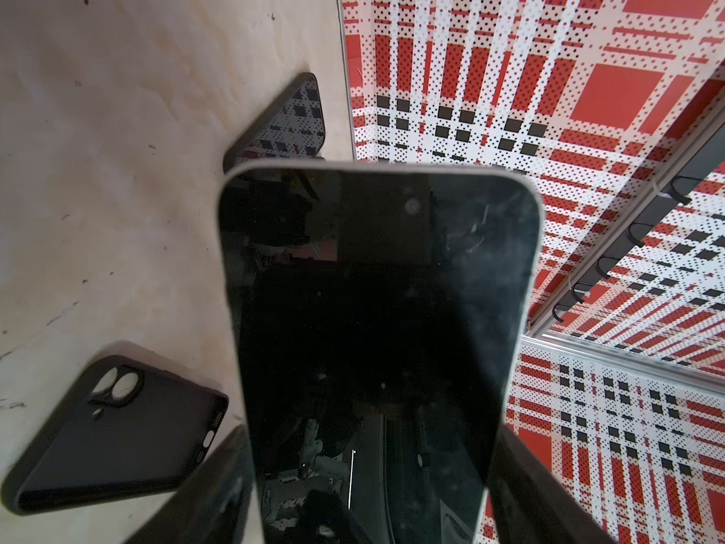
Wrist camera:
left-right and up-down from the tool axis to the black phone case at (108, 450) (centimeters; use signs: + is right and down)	[-16.2, +9.3]
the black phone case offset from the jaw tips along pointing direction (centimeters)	6.3
